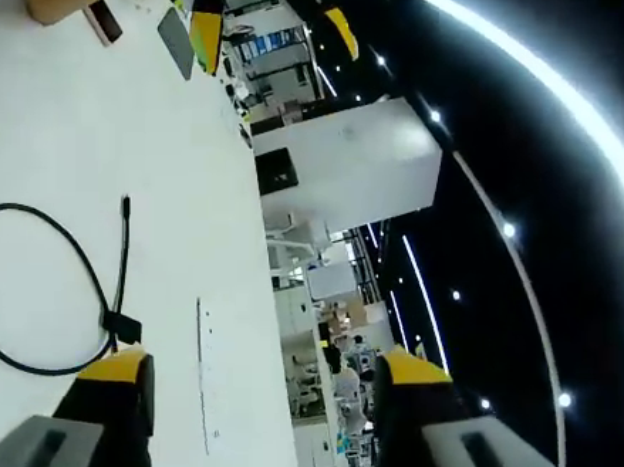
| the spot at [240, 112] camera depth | 4.4 ft |
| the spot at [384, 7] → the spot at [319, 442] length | 15.4 ft |
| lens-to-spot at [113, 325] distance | 0.9 ft |
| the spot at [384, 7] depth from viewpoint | 9.7 ft |
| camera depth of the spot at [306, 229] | 8.5 ft |
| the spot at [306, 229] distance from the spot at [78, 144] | 7.7 ft |
